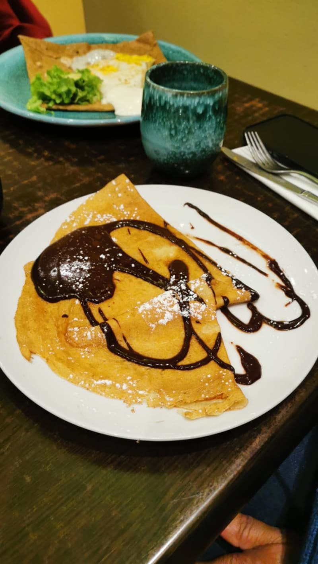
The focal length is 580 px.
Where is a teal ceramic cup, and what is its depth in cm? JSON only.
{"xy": [183, 116], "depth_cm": 51.4}
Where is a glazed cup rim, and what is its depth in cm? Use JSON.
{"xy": [183, 91], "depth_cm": 50.2}
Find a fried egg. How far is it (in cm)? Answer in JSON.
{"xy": [116, 77], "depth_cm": 72.5}
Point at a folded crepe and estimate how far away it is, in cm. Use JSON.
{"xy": [133, 308], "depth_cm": 41.7}
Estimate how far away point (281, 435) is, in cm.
37.6
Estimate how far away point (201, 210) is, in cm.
51.8
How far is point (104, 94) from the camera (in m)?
0.70
